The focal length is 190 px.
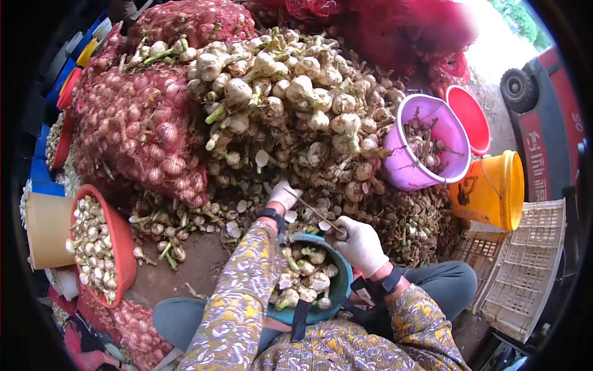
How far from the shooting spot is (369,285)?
0.304 m

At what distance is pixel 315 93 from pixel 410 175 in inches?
13.38

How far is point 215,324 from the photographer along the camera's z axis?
0.602ft

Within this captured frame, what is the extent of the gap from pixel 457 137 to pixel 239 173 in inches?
27.09

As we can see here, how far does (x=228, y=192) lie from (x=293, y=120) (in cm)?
32.9

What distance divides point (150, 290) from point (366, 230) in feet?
3.132

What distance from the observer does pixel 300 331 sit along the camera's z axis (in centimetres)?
30.7

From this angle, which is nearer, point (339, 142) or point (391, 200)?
point (339, 142)

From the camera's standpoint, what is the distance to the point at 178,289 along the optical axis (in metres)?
0.583

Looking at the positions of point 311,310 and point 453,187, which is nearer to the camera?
point 311,310

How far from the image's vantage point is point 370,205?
1.999 feet

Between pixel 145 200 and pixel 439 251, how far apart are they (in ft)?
3.735

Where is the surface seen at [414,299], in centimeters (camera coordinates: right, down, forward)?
(20.2, 20.2, 25.2)

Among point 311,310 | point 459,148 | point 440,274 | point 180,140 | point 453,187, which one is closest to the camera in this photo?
point 440,274

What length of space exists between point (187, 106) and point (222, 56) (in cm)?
14.6

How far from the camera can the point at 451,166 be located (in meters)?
0.444

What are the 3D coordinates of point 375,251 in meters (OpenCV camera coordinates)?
(0.130, 0.113, 0.306)

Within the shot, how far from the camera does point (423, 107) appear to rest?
0.471 metres

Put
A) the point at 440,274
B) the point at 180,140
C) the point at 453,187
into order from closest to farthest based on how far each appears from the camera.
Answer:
the point at 440,274
the point at 180,140
the point at 453,187

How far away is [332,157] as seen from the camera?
0.505 m

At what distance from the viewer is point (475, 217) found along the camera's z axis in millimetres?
494

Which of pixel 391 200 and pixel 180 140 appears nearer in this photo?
pixel 180 140

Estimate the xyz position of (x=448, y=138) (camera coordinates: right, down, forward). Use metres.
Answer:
(0.469, -0.157, 0.461)
